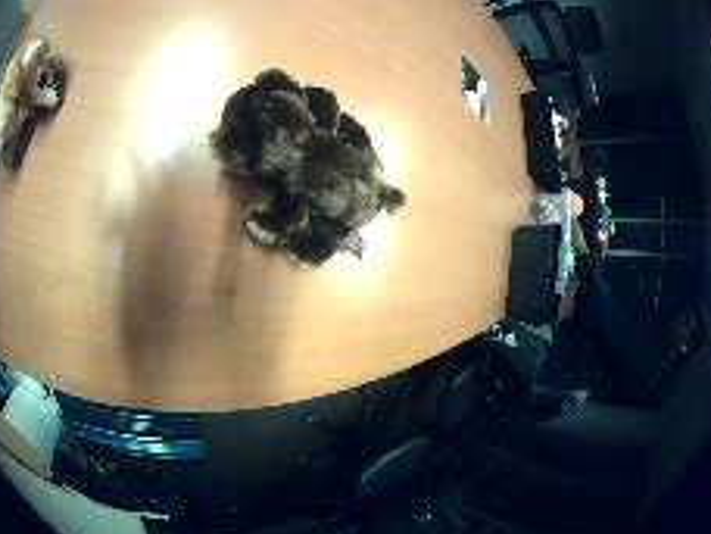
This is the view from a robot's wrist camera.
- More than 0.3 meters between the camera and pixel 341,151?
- No.
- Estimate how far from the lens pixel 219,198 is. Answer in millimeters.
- I'd estimate 218 millimeters.
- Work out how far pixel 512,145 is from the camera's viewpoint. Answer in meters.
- About 0.685 meters from the camera.
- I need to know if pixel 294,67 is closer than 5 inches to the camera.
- No.
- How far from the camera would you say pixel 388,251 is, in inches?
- Its depth is about 14.9 inches.
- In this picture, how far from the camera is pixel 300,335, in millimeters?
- Estimated at 315 millimeters.
